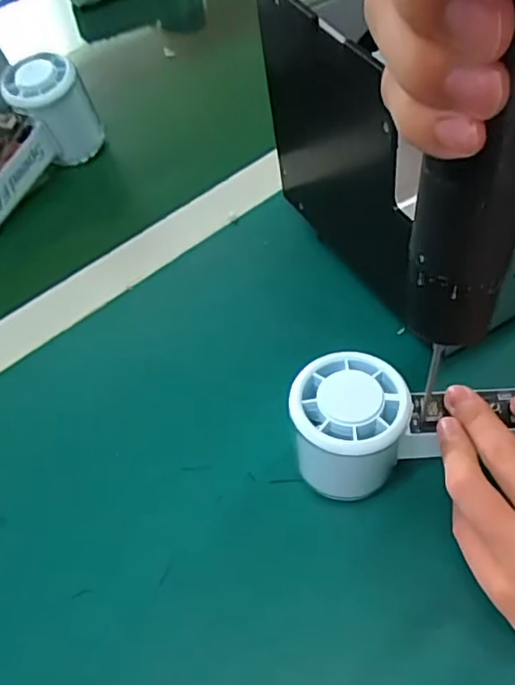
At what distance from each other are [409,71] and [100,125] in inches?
17.80

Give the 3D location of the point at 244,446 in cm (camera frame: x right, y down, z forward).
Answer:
(-0.8, 6.2, 34.8)

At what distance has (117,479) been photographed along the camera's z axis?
34.3cm

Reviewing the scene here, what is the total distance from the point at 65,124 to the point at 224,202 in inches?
5.80

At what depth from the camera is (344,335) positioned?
1.283ft

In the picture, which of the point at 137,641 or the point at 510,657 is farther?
the point at 137,641

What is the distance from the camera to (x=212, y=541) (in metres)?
0.31

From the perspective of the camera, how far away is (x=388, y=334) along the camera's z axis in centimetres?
38.0

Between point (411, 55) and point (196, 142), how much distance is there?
496 mm

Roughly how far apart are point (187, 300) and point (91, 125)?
203 mm

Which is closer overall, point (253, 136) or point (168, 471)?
point (168, 471)

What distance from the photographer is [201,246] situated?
17.99 inches

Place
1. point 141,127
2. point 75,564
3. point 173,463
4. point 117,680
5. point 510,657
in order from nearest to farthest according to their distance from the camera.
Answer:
point 510,657
point 117,680
point 75,564
point 173,463
point 141,127

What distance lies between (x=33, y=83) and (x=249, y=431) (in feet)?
1.07

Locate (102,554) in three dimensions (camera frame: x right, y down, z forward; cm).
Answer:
(-8.3, 11.5, 31.5)

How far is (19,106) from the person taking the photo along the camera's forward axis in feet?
1.67

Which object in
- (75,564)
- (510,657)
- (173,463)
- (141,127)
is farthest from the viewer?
(141,127)

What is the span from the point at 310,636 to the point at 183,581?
0.240ft

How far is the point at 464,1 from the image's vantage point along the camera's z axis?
0.14m

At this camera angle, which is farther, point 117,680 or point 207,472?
point 207,472

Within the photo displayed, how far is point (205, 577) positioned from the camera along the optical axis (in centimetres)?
30.1

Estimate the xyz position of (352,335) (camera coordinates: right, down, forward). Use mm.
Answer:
(62, -3, 389)

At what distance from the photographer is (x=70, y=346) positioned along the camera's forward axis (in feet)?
1.35
